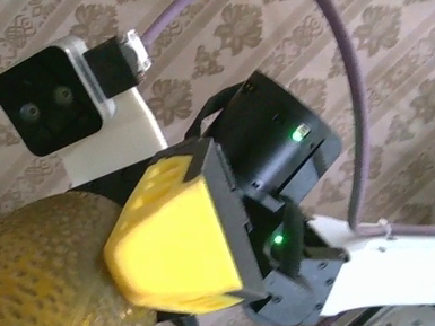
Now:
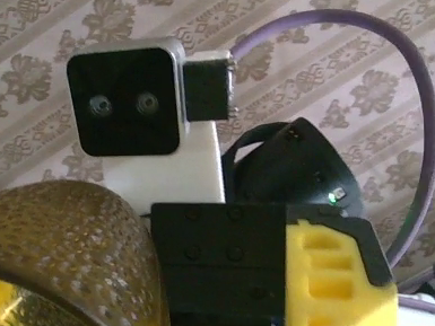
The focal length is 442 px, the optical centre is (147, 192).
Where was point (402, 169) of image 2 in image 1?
[427, 100]
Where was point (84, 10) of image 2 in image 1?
[67, 23]
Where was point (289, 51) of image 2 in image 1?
[279, 10]
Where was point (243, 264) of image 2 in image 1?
moved
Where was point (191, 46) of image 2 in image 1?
[179, 31]
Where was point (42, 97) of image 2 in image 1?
hidden
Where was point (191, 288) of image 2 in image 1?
hidden
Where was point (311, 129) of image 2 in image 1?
moved
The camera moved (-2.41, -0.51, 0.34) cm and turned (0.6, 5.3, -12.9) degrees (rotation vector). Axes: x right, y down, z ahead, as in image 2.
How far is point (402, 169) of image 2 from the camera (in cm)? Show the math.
Match in image 1: (427, 100)
Lens distortion: small
Corrected for the turn = (427, 100) rotated by (-0.6, -5.3, 12.9) degrees = (385, 166)
Shift in x = 385 − 402 = -17 px
Pixels from centre = 385 − 147 = 238 px
Depth = (focal length × move right − pixels from centre × move ahead) ÷ shift = (442 × (-2.41) − 238 × 0.34) ÷ (-17) = (-1065.22 − 80.92) ÷ (-17) = -1146.14 ÷ (-17) = 67.4 cm
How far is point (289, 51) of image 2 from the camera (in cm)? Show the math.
Match in image 1: (279, 10)
Lens distortion: small
Corrected for the turn = (279, 10) rotated by (-0.6, -5.3, 12.9) degrees = (271, 49)
Shift in x = 271 − 289 = -18 px
Pixels from centre = 271 − 147 = 124 px
Depth = (focal length × move right − pixels from centre × move ahead) ÷ shift = (442 × (-2.41) − 124 × 0.34) ÷ (-18) = (-1065.22 − 42.16) ÷ (-18) = -1107.38 ÷ (-18) = 61.5 cm
